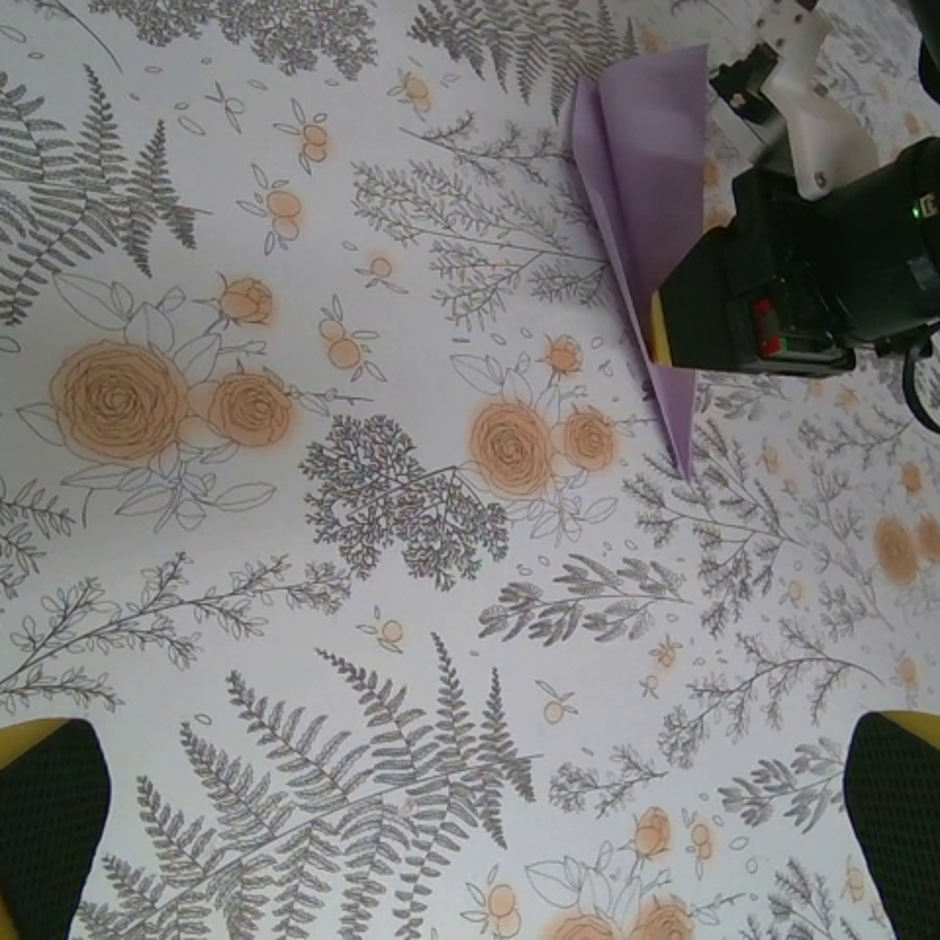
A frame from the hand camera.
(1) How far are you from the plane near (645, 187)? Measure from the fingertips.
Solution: 347 mm
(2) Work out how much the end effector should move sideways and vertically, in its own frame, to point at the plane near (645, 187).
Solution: 90 mm to the right; 34 mm up
